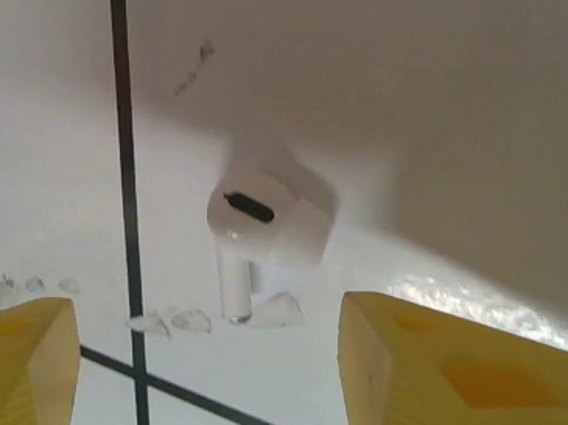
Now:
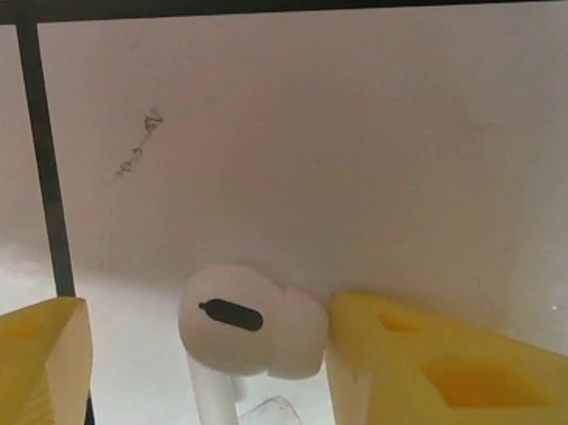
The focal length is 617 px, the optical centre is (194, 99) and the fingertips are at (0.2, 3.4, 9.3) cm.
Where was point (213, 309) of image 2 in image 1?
[235, 200]
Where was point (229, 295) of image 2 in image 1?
[249, 191]
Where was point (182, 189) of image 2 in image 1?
[224, 108]
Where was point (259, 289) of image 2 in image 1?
[275, 194]
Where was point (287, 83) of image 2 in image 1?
[312, 27]
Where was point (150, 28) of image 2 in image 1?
out of view
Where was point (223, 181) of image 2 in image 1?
[256, 104]
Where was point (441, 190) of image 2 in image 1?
[431, 128]
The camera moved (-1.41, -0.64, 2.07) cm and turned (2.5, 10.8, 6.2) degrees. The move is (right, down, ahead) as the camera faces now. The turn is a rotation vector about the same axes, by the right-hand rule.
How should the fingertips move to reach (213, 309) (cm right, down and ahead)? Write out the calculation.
In image 1: (235, 200)
Lens distortion: small
With the camera's turn undone = (235, 200) rotated by (-2.5, -10.8, -6.2) degrees = (131, 230)
Parallax in x = 131 - 213 = -82 px
Pixels from centre = 131 - 194 = -63 px
Depth = (focal length * move right - pixels from centre * move ahead) / parallax = (617 * (-1.41) - (-63) * 2.07) / (-82) = (-869.97 - (-130.41)) / (-82) = -739.56 / (-82) = 9.0 cm
Right of the camera = (x - centre x) * depth / focal length = (213 - 194) * 9.0 / 617 = 0.3 cm
Down from the camera = (y - centre y) * depth / focal length = (309 - 99) * 9.0 / 617 = 3.1 cm
Offset = (right, down, depth) - fingertips = (0.3, 3.1, 9.0) - (0.2, 3.4, 9.3) = (0.1, -0.3, -0.3) cm
Between the fingers? yes
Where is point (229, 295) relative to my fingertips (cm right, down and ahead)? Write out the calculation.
In image 1: (249, 191)
Lens distortion: small
With the camera's turn undone = (249, 191) rotated by (-2.5, -10.8, -6.2) degrees = (144, 218)
Parallax in x = 144 - 229 = -85 px
Pixels from centre = 144 - 194 = -50 px
Depth = (focal length * move right - pixels from centre * move ahead) / parallax = (617 * (-1.41) - (-50) * 2.07) / (-85) = (-869.97 - (-103.5)) / (-85) = -766.47 / (-85) = 9.0 cm
Right of the camera = (x - centre x) * depth / focal length = (229 - 194) * 9.0 / 617 = 0.5 cm
Down from the camera = (y - centre y) * depth / focal length = (295 - 99) * 9.0 / 617 = 2.9 cm
Offset = (right, down, depth) - fingertips = (0.5, 2.9, 9.0) - (0.2, 3.4, 9.3) = (0.3, -0.5, -0.3) cm
Between the fingers? yes
